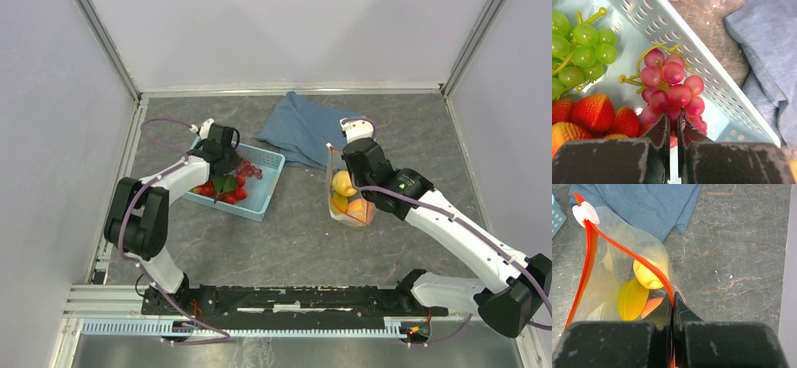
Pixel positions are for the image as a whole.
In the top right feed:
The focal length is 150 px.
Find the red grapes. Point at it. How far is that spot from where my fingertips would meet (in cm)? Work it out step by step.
Where the fingertips would meet: at (674, 111), depth ≈ 14.9 cm
Red grapes: at (671, 90), depth ≈ 11.8 cm
Ahead = object depth - fingertip depth = 11.8 - 14.9 = -3.1 cm
Right of the fingertips ≈ -0.2 cm
Down from the fingertips ≈ -2.0 cm
Total distance = √(ahead² + right² + down²) = √((-3.1)² + (-0.2)² + (-2.0)²) = 3.7 cm
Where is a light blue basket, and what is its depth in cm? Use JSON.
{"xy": [705, 65], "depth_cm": 13.5}
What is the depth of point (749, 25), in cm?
20.1
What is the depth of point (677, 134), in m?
0.10
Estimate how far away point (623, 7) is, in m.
0.14
